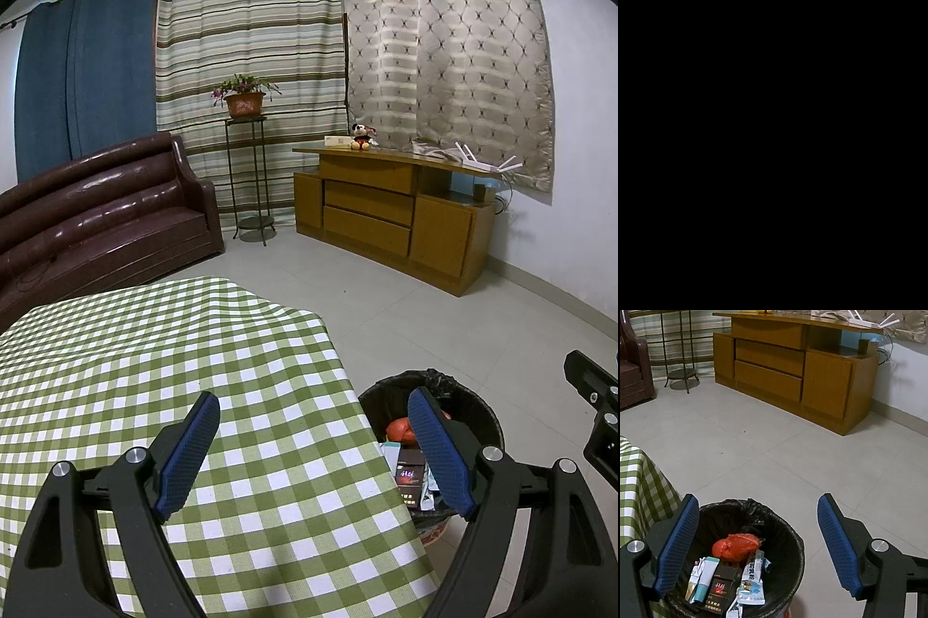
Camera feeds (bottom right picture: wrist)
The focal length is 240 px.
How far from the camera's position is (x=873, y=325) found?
1204 millimetres

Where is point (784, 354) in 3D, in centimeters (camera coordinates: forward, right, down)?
(142.8, 7.5, -69.2)

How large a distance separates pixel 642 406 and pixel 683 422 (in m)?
0.50

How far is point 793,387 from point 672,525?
5.021 ft

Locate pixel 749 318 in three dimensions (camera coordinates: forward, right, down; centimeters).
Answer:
(138.0, -15.1, -95.2)

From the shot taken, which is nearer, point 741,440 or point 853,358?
point 853,358

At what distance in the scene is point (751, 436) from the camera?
141.7 cm

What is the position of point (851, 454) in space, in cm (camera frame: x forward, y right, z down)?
(131.0, 43.1, -4.4)

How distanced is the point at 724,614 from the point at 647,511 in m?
0.20

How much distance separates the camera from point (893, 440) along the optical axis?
1453mm

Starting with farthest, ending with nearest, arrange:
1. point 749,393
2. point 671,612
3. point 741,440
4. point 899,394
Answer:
1. point 749,393
2. point 899,394
3. point 741,440
4. point 671,612

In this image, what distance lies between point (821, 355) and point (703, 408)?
36.19 inches

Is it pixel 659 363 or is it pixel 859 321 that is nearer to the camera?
pixel 859 321

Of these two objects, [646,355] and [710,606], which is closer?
[710,606]

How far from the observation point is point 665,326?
174.2 centimetres

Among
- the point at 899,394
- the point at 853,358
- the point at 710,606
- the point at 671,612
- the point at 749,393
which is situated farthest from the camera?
the point at 749,393

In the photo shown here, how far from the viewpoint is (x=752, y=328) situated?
57.43 inches

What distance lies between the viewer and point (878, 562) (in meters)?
0.07

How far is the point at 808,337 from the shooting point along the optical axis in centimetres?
127.9

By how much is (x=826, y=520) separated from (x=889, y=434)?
160.9 cm

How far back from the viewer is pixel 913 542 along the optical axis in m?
0.85

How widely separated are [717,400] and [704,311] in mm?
911

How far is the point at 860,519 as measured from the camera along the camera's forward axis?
0.96m
